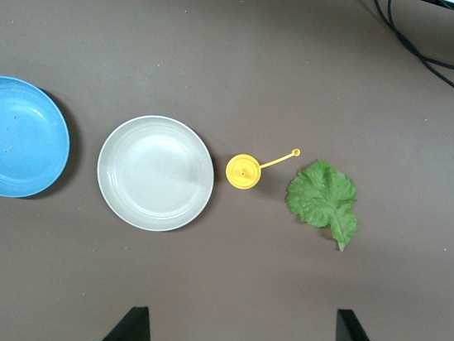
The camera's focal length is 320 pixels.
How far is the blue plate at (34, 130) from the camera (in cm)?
53.3
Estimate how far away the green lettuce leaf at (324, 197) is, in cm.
59.8
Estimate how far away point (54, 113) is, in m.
0.537
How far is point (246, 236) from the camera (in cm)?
59.7
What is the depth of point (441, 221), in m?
0.607
